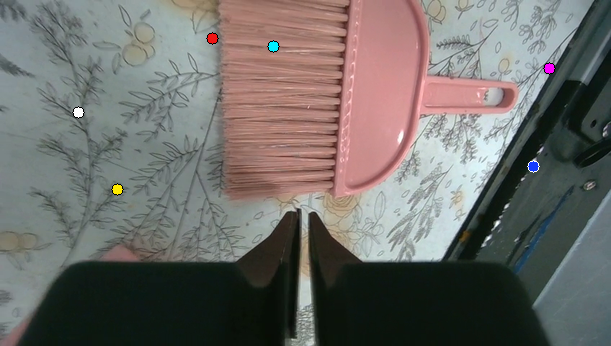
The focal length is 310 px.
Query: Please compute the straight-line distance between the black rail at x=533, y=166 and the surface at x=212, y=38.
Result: It's about 10.1 inches.
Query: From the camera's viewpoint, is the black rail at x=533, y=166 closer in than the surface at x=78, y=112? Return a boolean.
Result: false
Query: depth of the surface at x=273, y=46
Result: Its depth is about 5.8 inches.
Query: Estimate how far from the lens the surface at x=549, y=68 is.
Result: It's roughly 8.7 inches from the lens.
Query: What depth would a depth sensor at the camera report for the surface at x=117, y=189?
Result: 6.0 inches, roughly.
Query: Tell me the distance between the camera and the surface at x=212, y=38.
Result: Depth: 5.7 inches.
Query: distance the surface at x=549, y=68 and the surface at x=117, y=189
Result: Approximately 11.4 inches.
